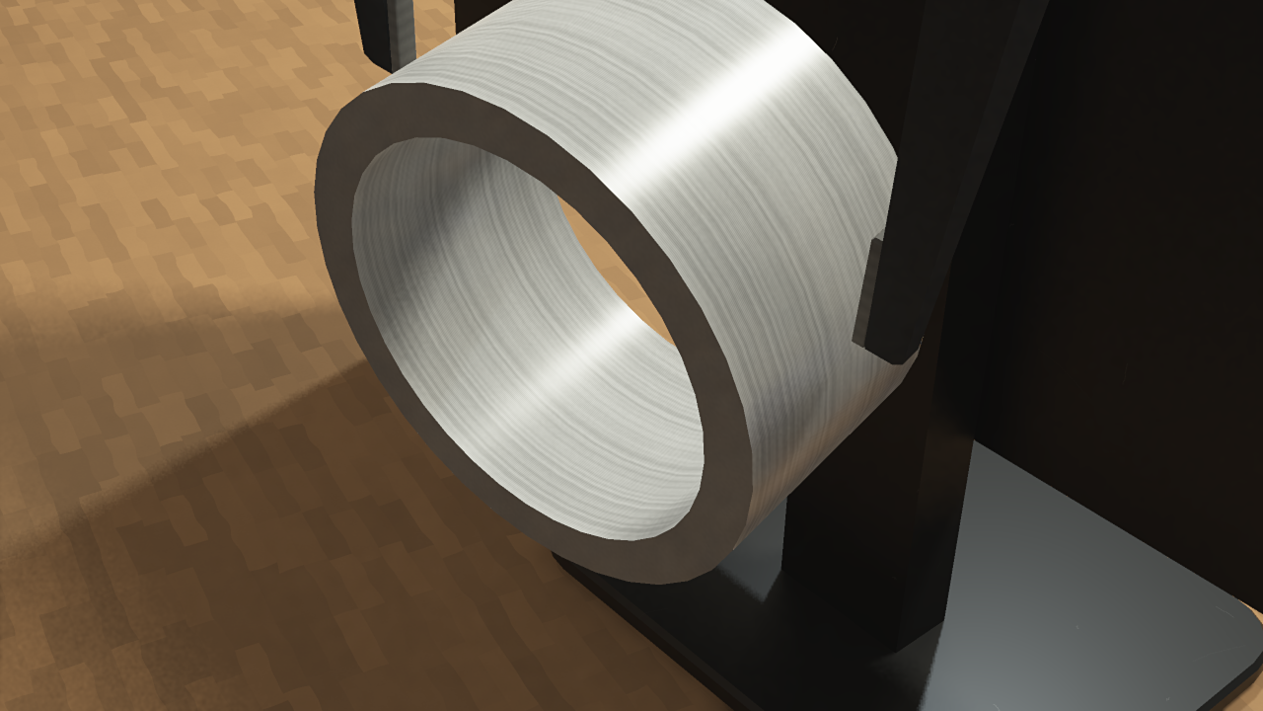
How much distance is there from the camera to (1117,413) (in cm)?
48.1

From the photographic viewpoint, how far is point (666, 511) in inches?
11.01

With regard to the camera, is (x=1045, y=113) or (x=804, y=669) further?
(x=804, y=669)

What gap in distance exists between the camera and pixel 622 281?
2.534 feet

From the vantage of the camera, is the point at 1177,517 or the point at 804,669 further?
the point at 804,669

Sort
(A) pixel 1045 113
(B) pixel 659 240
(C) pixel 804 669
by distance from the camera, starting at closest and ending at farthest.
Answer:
(B) pixel 659 240, (A) pixel 1045 113, (C) pixel 804 669

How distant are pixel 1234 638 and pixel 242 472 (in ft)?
1.225

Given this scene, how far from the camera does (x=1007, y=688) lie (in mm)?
548

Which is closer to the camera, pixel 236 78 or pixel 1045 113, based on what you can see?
pixel 1045 113

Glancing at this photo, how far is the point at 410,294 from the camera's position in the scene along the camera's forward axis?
29.8 centimetres

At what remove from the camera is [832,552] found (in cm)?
56.7

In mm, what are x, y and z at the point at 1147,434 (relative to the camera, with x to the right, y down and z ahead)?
(148, 23, 475)

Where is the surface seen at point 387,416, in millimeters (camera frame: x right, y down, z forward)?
(-101, 25, 684)

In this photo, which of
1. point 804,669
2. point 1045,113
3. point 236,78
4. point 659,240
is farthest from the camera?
point 236,78

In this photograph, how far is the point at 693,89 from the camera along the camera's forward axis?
24.2 cm

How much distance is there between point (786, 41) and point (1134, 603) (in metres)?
0.388

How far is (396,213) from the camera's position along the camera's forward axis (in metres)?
0.288

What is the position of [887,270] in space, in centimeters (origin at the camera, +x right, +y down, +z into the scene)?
(3.6, -1.2, 23.2)

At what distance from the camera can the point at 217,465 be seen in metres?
0.656

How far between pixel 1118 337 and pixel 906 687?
5.76 inches

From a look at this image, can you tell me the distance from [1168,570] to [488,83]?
0.433 meters

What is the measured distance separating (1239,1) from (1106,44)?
0.041 meters

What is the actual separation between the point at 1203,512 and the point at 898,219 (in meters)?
0.283
